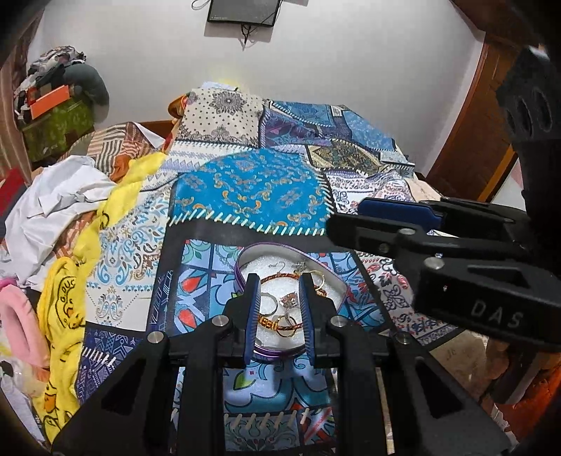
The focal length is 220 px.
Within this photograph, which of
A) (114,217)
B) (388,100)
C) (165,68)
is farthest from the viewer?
(388,100)

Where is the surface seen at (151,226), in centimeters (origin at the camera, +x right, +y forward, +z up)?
(-15.5, 22.5, 0.0)

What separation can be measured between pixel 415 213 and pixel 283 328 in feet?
0.405

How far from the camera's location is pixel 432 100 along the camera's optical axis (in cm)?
136.3

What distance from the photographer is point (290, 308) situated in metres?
0.169

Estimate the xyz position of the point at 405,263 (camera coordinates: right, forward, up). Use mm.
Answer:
(50, 76, -15)

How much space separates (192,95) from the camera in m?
0.498

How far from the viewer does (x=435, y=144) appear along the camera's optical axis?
175.6 cm

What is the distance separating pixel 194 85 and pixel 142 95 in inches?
14.93

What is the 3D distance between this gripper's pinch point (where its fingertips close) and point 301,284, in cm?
2.0

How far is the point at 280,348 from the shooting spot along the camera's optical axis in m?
0.142

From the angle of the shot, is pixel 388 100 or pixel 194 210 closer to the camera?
pixel 194 210

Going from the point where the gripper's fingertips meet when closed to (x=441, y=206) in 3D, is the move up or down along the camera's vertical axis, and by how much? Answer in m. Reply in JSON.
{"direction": "up", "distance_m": 0.047}

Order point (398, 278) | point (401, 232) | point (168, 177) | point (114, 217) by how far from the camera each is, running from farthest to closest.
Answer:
1. point (168, 177)
2. point (114, 217)
3. point (398, 278)
4. point (401, 232)

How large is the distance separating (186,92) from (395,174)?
4.580ft

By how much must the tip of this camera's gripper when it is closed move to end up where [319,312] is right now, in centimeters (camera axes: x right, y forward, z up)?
(1.7, -4.3, -0.3)

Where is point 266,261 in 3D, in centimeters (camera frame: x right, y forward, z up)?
(-1.4, 20.3, -3.4)

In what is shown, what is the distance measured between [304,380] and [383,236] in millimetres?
129

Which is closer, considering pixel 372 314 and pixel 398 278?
pixel 372 314

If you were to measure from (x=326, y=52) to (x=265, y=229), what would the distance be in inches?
57.70

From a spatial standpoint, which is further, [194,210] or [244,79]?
[244,79]

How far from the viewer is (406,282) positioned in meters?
0.192

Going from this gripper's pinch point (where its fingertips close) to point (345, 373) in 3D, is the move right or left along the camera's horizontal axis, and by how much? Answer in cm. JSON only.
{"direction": "right", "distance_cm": 2.0}

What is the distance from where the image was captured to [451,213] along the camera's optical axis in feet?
0.337

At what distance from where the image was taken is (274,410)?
0.116m

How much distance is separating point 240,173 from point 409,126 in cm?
197.3

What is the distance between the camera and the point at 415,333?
0.143 meters
